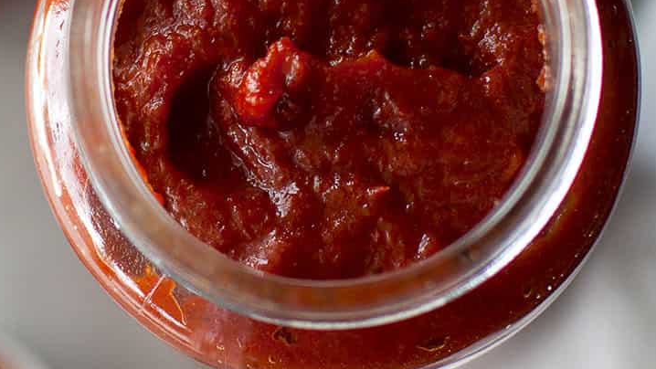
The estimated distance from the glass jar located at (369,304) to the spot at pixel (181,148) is 0.039 m.
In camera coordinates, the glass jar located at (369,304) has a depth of 0.278 m.
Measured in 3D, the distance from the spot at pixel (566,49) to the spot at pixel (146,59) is 0.056 m.
